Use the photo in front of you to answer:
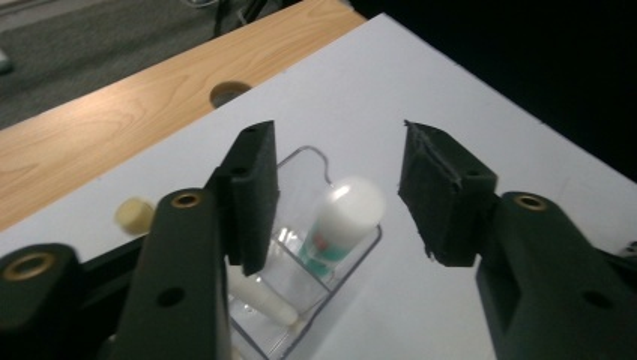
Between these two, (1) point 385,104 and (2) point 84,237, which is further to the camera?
(1) point 385,104

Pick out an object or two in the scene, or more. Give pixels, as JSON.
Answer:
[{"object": "white tube", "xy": [341, 221]}, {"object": "clear rack", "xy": [353, 260]}]

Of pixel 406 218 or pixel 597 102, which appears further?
pixel 597 102

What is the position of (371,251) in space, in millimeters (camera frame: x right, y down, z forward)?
(42, 56, 257)

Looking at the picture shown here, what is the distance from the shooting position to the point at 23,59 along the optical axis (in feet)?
3.455

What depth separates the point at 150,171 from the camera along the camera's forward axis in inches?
9.94

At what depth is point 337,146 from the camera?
1.000ft

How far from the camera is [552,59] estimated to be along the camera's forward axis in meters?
0.415

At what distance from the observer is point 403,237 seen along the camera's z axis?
0.269m

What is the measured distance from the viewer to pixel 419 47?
42.3cm

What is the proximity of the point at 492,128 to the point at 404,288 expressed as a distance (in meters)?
0.227

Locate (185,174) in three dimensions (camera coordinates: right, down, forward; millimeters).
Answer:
(-105, -4, 257)

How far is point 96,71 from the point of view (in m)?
1.092

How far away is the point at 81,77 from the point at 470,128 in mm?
1217

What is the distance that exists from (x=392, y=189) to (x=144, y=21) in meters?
1.381

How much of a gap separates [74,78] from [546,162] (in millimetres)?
1299

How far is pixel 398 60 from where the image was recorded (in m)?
0.397

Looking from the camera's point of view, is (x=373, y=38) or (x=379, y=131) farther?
(x=373, y=38)
